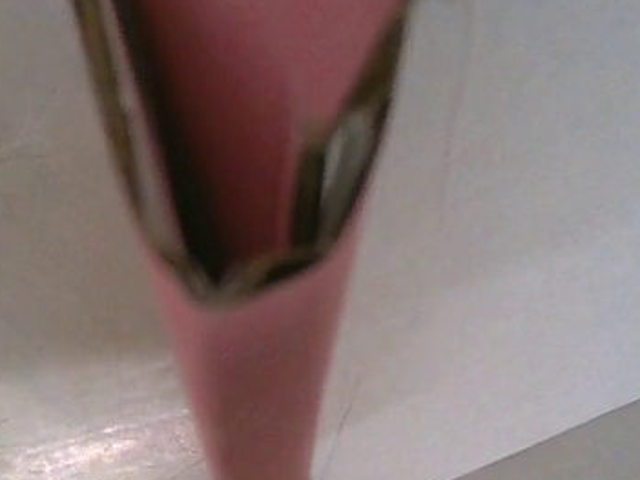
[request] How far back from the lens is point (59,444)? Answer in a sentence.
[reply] The range from the camera to point (59,444) is 11 centimeters.
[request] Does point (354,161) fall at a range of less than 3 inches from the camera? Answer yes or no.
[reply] No.
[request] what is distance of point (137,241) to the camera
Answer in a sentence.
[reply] The z-distance from the camera to point (137,241) is 11 centimeters.
